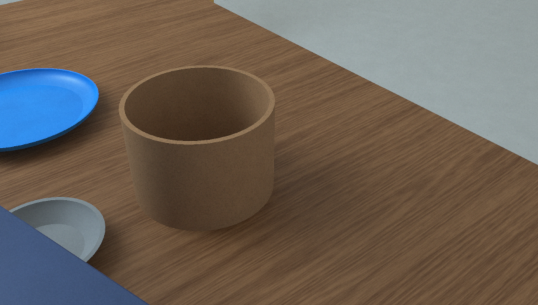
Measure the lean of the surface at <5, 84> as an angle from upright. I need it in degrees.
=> 64
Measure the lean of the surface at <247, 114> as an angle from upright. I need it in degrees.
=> 0
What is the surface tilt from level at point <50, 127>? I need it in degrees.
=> 0
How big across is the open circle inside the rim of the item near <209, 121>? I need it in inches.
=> 4.2
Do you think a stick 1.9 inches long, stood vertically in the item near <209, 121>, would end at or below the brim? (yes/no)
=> yes
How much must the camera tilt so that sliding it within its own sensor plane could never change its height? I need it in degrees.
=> 54
